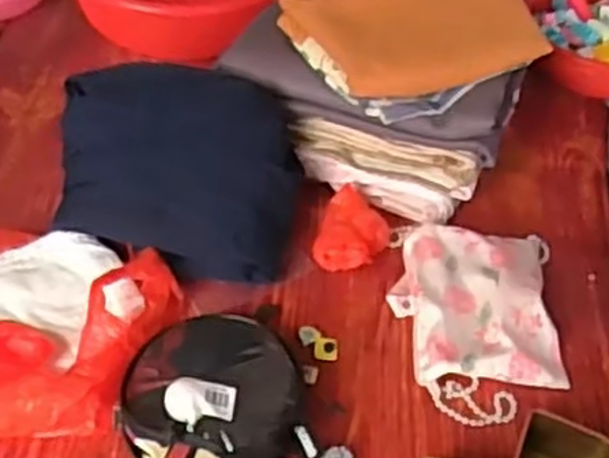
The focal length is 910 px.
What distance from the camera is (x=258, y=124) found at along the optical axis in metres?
1.013

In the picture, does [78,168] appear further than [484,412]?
Yes

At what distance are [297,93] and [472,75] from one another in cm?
20.0

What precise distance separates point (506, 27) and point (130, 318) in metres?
0.523

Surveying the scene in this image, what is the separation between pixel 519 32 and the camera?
1.027 m

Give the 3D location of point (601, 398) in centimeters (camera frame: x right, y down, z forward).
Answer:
(29.7, 16.9, 90.5)

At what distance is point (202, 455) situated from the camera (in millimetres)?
809

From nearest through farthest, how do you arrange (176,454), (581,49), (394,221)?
(176,454) < (394,221) < (581,49)

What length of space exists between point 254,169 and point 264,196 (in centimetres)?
3.2

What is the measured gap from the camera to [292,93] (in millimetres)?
1069

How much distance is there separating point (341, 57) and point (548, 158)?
33.8cm

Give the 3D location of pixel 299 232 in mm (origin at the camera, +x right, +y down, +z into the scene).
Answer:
(-6, 4, 1041)

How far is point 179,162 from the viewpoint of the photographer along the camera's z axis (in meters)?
0.983

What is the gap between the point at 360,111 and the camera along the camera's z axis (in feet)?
3.384

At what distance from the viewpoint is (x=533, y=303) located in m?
0.949

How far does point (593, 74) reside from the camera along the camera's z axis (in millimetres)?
1218

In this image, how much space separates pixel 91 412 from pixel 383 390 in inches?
11.14

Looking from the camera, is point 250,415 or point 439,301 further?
point 439,301

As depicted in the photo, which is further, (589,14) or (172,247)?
(589,14)

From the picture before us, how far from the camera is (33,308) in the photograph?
93.7cm

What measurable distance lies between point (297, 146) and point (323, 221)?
0.102m

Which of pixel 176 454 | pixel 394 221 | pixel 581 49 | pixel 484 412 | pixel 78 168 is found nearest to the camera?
pixel 176 454

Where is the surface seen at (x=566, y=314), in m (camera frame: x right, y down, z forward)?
(0.287, 0.093, 0.994)
